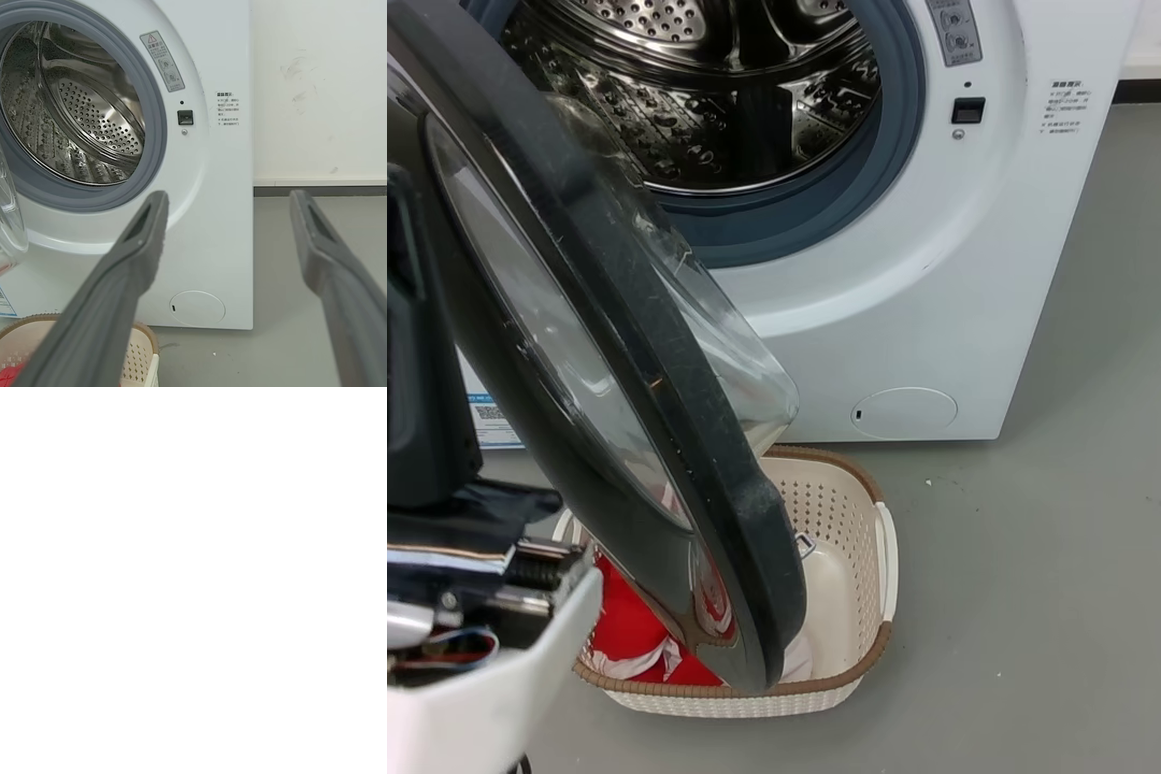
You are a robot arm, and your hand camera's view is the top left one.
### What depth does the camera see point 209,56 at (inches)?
15.7 inches.

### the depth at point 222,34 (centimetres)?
38.2 centimetres.

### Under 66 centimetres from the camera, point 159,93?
Yes.

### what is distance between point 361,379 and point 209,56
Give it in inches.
15.8 inches.

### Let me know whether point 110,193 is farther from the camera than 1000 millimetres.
No.

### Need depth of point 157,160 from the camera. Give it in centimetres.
51.1 centimetres.

